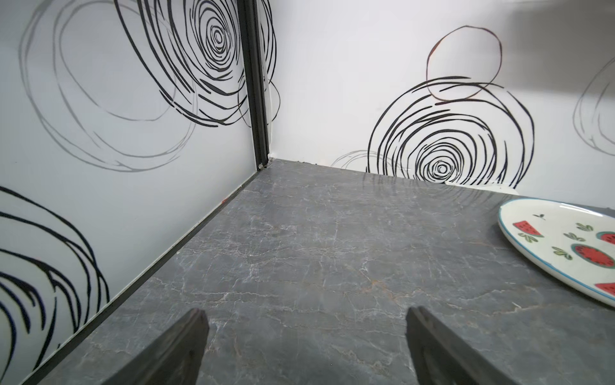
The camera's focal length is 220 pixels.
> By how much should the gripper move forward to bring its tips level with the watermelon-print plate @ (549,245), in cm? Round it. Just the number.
17
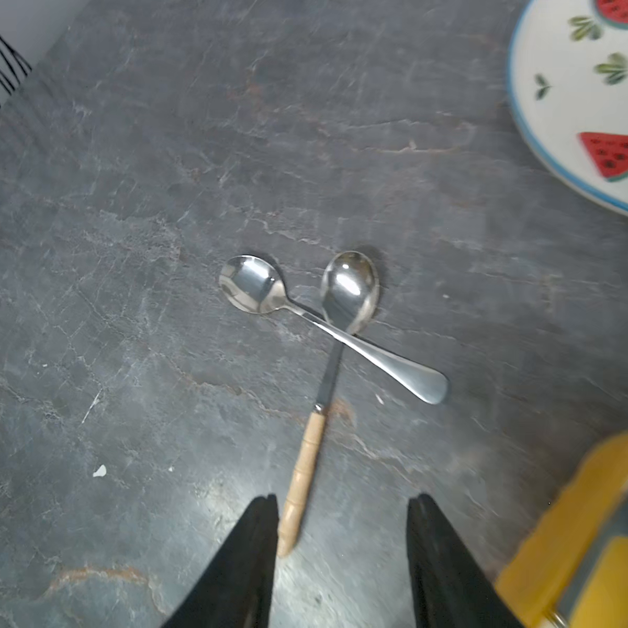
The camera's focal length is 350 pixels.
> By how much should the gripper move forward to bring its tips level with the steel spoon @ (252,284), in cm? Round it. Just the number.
16
